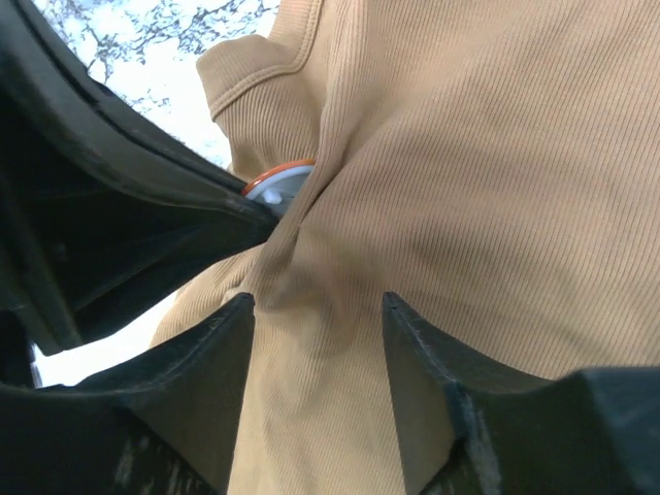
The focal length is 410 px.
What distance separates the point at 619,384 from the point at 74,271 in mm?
119

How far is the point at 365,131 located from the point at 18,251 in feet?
0.385

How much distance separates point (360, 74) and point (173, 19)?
15.2 centimetres

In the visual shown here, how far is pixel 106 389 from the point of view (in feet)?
0.220

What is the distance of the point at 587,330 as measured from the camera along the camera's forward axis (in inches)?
5.23

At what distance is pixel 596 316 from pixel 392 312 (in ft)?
0.222

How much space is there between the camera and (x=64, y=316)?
103 mm

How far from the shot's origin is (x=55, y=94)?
0.066 metres

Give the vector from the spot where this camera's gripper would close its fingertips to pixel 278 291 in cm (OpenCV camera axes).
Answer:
(-1.6, -0.3, 1.7)

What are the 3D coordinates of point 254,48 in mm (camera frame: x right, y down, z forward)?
(-34, -87, 174)

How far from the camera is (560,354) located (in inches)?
5.40

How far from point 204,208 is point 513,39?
0.119m

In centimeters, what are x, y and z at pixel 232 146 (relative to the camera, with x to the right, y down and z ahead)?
(-4.5, -4.6, 18.2)

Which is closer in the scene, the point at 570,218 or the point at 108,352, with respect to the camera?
the point at 570,218

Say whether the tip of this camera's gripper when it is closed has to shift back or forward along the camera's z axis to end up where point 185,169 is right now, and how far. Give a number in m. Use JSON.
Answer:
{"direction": "back", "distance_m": 0.034}

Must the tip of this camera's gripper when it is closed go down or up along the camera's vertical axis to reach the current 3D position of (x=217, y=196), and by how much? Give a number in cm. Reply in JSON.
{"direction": "up", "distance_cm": 3.6}

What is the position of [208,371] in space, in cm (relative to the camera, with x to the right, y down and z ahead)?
(-3.0, 2.9, 9.7)

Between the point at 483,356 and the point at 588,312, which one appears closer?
the point at 483,356

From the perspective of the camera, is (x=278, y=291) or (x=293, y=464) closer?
(x=278, y=291)

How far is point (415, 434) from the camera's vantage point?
9.6cm

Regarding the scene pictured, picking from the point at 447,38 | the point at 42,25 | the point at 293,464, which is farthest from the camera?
the point at 293,464

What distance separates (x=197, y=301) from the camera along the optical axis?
0.213 m

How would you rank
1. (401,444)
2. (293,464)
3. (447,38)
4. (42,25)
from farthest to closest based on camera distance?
(293,464), (447,38), (401,444), (42,25)

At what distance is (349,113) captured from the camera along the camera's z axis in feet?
0.494

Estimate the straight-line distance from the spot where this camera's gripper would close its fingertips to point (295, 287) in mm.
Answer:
17

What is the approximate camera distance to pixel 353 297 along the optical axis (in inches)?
6.71

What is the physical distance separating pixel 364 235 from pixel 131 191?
0.088m
